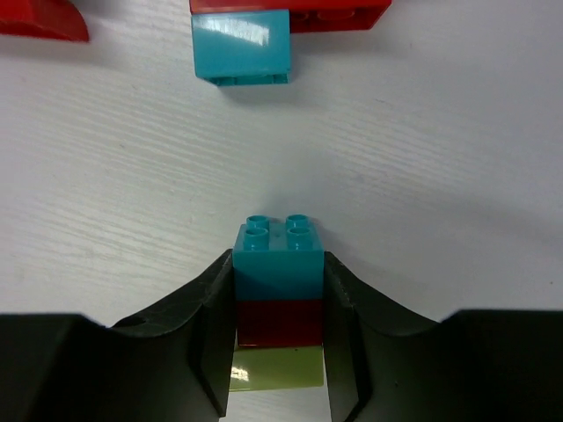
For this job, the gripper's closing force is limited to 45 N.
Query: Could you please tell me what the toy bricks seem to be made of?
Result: The toy bricks seem to be made of plastic.
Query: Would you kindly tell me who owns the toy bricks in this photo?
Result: I'm sorry, but I can't tell from the photo who owns the toy bricks.
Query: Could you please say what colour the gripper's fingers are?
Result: The gripper's fingers are black.
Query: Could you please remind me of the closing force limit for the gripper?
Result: The gripper's closing force limit is 45 N.
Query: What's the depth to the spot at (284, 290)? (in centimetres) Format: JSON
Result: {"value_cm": 12.0}
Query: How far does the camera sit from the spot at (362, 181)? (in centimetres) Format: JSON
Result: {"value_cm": 15.0}
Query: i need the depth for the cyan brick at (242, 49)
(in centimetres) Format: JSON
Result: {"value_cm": 11.1}
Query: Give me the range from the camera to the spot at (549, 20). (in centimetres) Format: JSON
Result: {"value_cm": 13.2}
